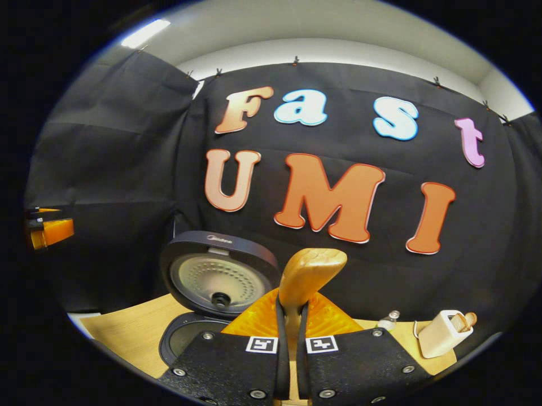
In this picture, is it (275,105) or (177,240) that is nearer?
(177,240)

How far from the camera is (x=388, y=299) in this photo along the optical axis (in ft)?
1.629

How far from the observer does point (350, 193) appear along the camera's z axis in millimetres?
587

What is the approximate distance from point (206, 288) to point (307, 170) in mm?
546

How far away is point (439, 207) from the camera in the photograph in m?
0.444

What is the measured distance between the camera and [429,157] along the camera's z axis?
46.5cm

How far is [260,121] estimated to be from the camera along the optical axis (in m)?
0.761

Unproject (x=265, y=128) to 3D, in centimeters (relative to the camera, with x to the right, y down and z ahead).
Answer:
(-3.0, -37.8, 74.6)

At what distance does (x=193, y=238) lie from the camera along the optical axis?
253mm

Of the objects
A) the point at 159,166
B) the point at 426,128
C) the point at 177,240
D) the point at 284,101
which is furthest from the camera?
the point at 159,166

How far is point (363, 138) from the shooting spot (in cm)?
57.9

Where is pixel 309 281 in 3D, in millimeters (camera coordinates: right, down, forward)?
(20, 49, 89)

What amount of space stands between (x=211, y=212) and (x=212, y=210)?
0.66 inches

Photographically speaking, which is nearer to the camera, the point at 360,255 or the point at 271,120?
the point at 360,255

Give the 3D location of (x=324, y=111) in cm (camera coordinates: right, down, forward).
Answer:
(21.6, -44.1, 64.7)

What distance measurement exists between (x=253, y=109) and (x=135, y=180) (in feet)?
2.365

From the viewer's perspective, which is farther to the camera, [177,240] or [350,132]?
[350,132]

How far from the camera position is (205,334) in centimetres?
6.1

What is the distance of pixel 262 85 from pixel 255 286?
102.0 cm

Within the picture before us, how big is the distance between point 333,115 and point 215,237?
68.3 cm

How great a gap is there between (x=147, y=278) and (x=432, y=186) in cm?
148.0

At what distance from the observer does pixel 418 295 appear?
1.448ft

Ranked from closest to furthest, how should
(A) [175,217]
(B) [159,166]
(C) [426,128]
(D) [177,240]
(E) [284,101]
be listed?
1. (D) [177,240]
2. (C) [426,128]
3. (E) [284,101]
4. (B) [159,166]
5. (A) [175,217]
